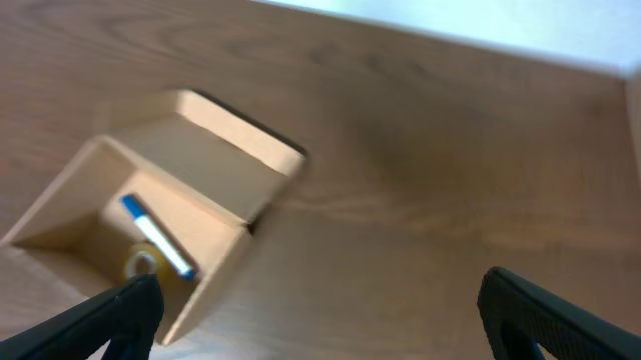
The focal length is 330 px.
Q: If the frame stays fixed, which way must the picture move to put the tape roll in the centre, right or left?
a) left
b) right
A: b
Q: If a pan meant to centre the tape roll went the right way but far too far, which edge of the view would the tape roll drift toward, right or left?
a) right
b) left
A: a
